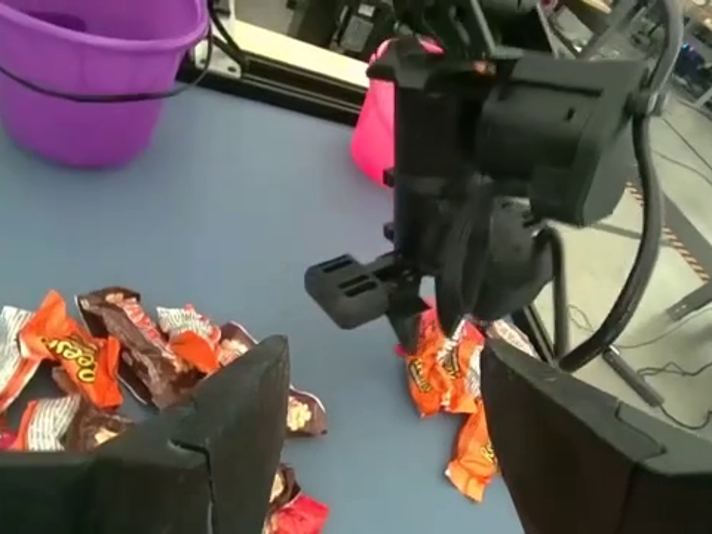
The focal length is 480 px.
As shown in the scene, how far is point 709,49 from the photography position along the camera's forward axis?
5.392 metres

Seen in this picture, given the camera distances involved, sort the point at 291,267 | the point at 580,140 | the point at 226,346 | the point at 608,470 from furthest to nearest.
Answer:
the point at 291,267 > the point at 226,346 > the point at 580,140 > the point at 608,470

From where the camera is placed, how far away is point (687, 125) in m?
5.162

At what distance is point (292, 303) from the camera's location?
39.1 cm

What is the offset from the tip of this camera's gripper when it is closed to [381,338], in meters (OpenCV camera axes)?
(0.014, 0.042, 0.301)

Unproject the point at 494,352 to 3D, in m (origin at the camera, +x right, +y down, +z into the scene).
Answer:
(0.028, 0.017, 0.098)

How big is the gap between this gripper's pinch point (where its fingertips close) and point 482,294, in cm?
18.2

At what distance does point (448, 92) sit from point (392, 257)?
112 mm

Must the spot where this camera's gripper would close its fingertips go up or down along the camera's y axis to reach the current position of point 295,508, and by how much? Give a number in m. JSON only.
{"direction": "down", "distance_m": 0.125}

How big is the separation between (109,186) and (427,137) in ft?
0.870

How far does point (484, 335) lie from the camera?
1.472 feet

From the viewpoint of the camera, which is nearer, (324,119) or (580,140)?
(580,140)

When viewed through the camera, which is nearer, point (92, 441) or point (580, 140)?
point (580, 140)

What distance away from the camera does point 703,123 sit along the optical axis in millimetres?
5325

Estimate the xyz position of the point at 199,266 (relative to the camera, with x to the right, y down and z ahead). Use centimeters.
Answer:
(-12.3, 0.0, 37.3)

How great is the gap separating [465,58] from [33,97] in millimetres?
283

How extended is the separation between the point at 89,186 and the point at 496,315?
0.321 m

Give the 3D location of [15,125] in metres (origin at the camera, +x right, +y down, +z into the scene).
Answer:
(-0.252, -0.105, 0.345)

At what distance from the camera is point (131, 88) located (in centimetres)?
32.5

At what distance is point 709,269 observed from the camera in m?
3.002

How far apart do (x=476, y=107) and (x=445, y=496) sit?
0.867 ft

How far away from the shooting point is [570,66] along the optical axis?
223 millimetres

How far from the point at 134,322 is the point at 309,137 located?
1.064 ft

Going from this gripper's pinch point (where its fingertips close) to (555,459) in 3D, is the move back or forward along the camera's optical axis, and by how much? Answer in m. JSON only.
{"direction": "back", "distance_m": 0.034}

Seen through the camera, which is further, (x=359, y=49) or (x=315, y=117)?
(x=359, y=49)

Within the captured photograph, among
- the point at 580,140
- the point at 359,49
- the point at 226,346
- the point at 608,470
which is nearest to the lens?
the point at 608,470

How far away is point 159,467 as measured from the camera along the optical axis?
43mm
